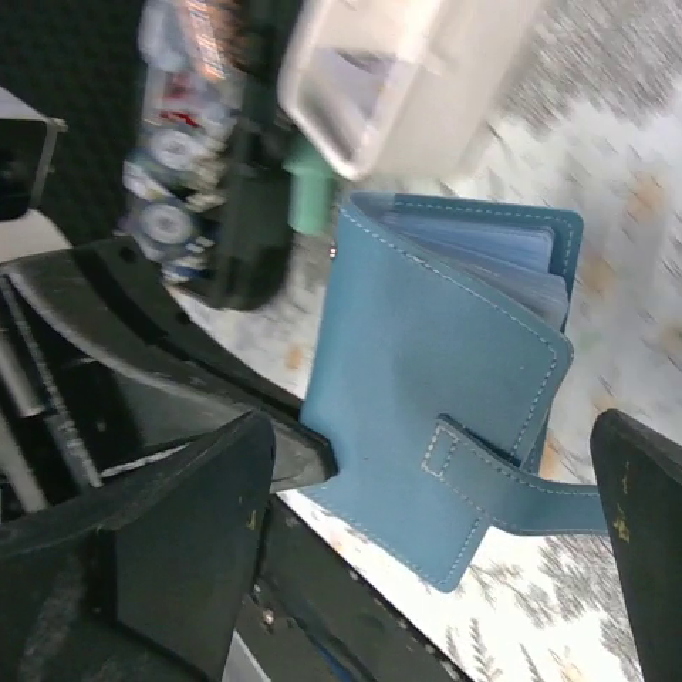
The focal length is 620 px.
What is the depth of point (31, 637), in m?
0.062
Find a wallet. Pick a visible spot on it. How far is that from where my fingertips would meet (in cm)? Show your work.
Where the fingertips would meet: at (431, 423), depth: about 14.9 cm
Wallet: at (444, 347), depth: about 17.0 cm
Forward = object depth - fingertip depth = 17.0 - 14.9 = 2.1 cm
Right of the fingertips: about 0.3 cm
Down from the fingertips: about -1.8 cm
Straight-line distance = sqrt(forward^2 + right^2 + down^2) = sqrt(2.1^2 + 0.3^2 + (-1.8)^2) = 2.8 cm
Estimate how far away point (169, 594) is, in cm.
9.3
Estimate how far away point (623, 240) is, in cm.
23.9
